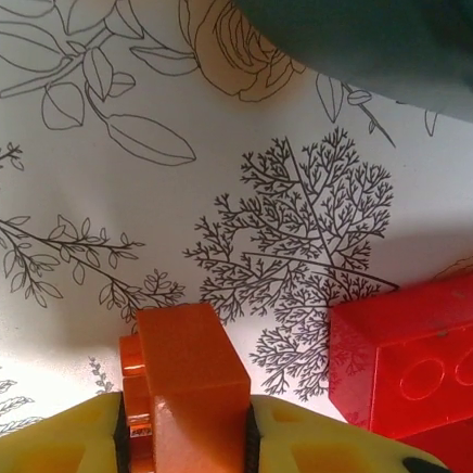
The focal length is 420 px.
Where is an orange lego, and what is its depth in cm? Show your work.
Position in the image: (194, 391)
Endpoints: (127, 419), (247, 409)
Size in the image = sqrt((247 - 127)^2 + (419 - 409)^2) = 120 px
Actual size: about 2.3 cm
Distance from the camera = focal length * actual size / size in the image = 420 * 2.3 / 120 = 8.0 cm
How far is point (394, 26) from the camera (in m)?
0.089
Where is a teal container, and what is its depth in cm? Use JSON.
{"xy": [446, 56], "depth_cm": 9.3}
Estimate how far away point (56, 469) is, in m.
0.072
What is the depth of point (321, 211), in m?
0.106
